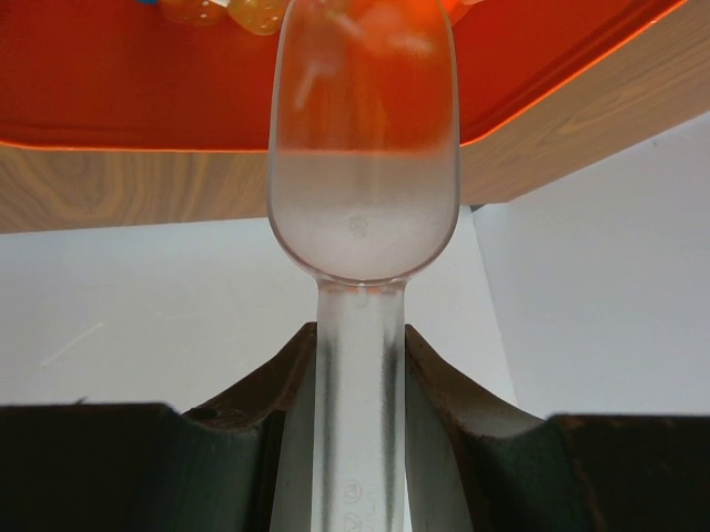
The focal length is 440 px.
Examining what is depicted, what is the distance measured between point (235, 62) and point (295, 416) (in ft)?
0.447

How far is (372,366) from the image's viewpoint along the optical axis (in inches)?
4.65

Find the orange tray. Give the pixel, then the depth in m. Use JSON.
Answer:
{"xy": [112, 90], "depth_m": 0.136}

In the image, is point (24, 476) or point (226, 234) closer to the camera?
point (24, 476)

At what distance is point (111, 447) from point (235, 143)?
135mm

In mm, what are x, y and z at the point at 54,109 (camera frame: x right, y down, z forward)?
(-92, -49, 128)

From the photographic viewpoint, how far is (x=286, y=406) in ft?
0.243

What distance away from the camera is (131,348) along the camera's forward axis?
0.426 m

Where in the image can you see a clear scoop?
[363,166]

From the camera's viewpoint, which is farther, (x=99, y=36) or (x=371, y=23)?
(x=99, y=36)

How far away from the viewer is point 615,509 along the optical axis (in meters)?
0.029

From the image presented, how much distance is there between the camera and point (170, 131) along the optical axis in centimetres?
14.2

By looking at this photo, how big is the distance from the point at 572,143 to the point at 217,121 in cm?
37.0

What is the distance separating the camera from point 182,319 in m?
0.454

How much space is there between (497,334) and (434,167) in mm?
596

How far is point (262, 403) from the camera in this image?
7.6cm

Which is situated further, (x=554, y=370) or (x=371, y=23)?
(x=554, y=370)

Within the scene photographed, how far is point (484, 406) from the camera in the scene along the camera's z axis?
2.98 inches

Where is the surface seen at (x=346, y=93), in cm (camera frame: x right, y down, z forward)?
(-0.4, -4.6, 11.2)
